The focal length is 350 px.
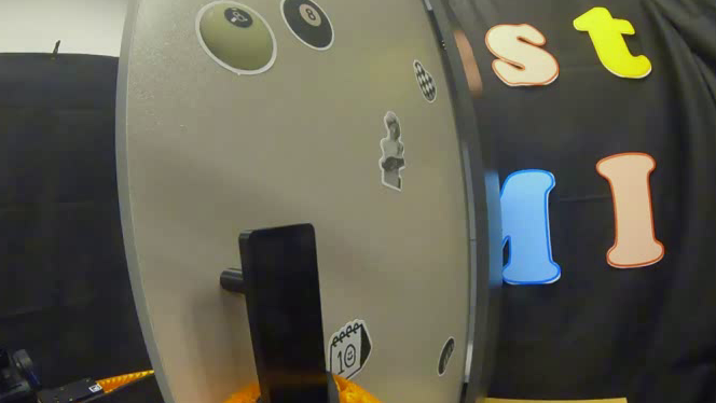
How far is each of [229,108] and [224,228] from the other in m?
0.06

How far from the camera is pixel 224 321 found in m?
0.11

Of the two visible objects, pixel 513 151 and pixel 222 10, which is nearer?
pixel 222 10

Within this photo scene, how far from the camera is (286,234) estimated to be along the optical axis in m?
0.11

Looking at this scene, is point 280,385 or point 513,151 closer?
point 280,385

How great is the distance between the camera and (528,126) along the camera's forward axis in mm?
768

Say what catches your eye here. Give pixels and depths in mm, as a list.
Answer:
- door handle (284, 327): 106 mm

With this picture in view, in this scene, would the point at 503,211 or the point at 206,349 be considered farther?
the point at 503,211

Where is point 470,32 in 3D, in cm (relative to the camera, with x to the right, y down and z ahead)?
(34.1, -55.3, 85.6)

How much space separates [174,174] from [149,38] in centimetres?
6.3

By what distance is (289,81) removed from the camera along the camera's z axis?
164mm

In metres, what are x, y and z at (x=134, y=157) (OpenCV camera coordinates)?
(-0.071, -0.018, 0.094)

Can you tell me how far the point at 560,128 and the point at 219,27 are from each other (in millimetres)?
835

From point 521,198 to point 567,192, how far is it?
123 millimetres

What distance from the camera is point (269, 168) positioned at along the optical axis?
145 millimetres

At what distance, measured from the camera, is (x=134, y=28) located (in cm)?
9.4

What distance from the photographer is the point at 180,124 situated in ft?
0.36

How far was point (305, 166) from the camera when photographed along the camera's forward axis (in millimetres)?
165
